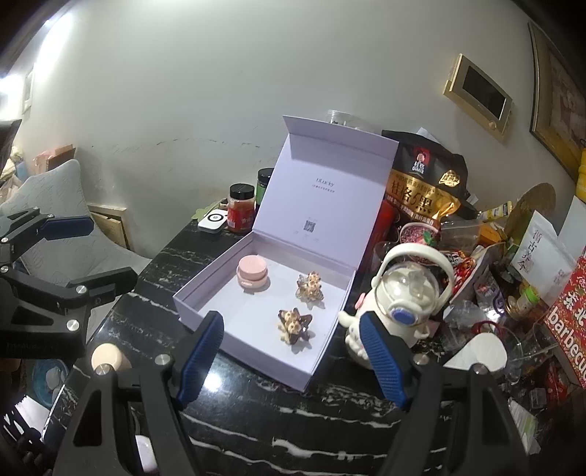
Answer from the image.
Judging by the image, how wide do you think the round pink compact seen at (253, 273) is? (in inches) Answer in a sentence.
In reality, the round pink compact seen at (253, 273) is 2.2 inches wide.
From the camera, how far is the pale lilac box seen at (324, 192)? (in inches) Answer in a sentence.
In this image, the depth of the pale lilac box seen at (324, 192) is roughly 16.2 inches.
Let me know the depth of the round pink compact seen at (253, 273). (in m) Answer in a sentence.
The round pink compact seen at (253, 273) sits 0.383 metres from the camera.
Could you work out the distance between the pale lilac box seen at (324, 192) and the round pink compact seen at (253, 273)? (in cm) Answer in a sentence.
A straight line from the pale lilac box seen at (324, 192) to the round pink compact seen at (253, 273) would be 19.9 centimetres long.
